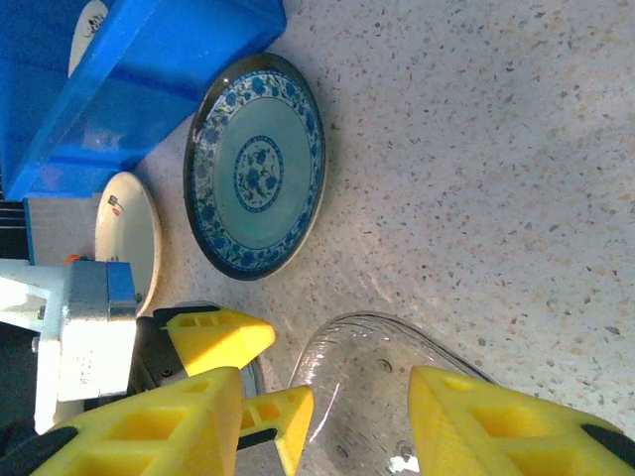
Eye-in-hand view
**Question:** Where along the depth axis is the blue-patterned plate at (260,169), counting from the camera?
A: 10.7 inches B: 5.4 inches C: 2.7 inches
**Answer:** A

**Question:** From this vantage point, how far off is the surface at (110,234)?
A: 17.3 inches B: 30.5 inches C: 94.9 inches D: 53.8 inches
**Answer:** A

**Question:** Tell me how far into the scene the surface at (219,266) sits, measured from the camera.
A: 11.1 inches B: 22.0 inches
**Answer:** A

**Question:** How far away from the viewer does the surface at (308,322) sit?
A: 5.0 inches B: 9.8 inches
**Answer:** B

